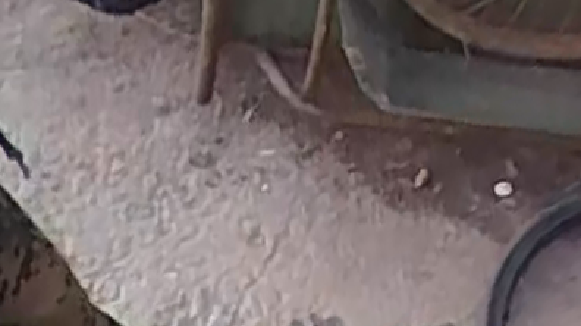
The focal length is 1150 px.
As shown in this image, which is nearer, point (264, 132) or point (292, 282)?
point (292, 282)

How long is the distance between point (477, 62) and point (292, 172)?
352mm

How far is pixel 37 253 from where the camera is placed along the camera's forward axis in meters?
1.126

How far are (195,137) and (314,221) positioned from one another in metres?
0.301

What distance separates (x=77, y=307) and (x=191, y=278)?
581 millimetres

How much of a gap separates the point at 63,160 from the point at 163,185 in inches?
6.68

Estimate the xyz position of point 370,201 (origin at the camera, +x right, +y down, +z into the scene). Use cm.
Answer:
(12.9, 6.2, 184.7)

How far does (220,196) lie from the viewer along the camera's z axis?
1865 mm

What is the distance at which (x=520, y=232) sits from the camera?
5.816 feet

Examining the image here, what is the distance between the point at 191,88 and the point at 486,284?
2.128 ft

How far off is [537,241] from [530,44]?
1.024 feet

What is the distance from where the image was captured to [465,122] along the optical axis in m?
1.826

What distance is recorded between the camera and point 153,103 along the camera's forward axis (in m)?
2.078

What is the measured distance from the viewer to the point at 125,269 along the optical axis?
1.789m

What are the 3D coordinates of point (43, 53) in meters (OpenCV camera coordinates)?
(-0.426, -0.188, 2.050)

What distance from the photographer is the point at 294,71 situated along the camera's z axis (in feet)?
6.230

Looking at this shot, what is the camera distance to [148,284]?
175.3 cm

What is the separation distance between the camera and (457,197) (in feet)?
6.104

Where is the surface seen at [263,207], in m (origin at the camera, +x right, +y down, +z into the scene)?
(-0.043, 0.072, 1.849)

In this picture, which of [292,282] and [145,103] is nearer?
[292,282]
